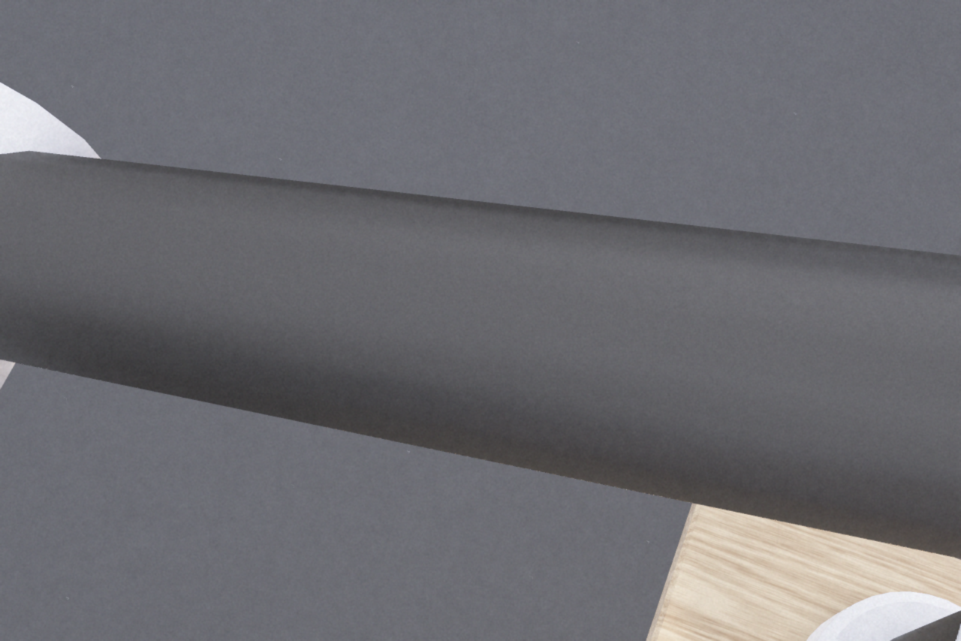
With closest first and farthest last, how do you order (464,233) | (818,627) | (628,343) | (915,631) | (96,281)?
(628,343), (464,233), (96,281), (915,631), (818,627)

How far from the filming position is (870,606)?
0.465m

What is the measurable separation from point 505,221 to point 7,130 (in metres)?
0.119

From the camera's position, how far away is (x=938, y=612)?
46.3 cm

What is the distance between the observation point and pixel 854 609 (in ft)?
1.530

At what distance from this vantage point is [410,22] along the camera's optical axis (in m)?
1.301

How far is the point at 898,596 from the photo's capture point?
46.7 centimetres

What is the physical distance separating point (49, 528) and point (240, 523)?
16.1cm

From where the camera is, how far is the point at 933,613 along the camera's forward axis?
46.3 centimetres

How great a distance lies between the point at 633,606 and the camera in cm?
110.7

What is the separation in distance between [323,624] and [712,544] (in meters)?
0.657

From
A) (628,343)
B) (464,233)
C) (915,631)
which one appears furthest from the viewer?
(915,631)

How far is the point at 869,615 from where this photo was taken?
0.463 metres

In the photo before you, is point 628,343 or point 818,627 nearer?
point 628,343

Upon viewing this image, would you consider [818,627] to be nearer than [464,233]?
No

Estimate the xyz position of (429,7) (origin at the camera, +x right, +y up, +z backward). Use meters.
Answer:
(-0.050, 0.306, -1.307)

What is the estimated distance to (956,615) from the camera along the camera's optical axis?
0.381 metres

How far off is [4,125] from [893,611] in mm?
336

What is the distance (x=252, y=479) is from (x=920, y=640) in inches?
32.16

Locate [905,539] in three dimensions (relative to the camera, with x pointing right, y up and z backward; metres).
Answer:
(0.061, -0.031, -0.191)

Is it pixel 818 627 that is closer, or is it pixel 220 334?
pixel 220 334

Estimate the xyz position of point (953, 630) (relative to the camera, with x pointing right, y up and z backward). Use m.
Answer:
(0.130, -0.085, -0.368)

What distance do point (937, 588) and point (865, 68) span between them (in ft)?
2.867
